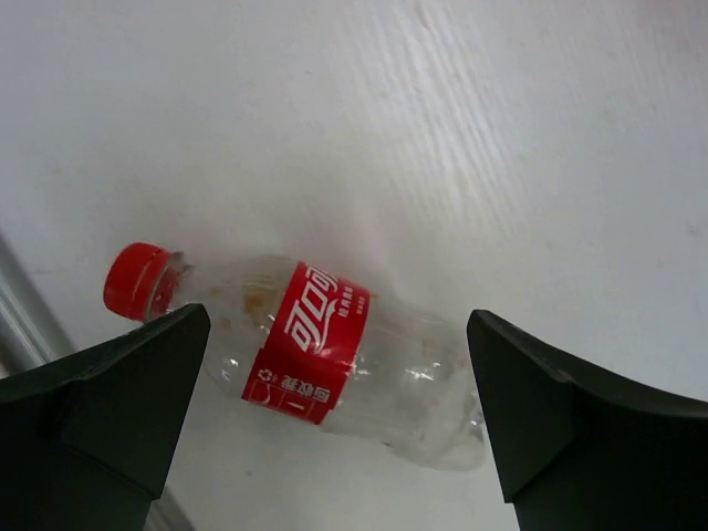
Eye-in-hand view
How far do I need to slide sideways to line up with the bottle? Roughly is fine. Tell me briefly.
11 millimetres left.

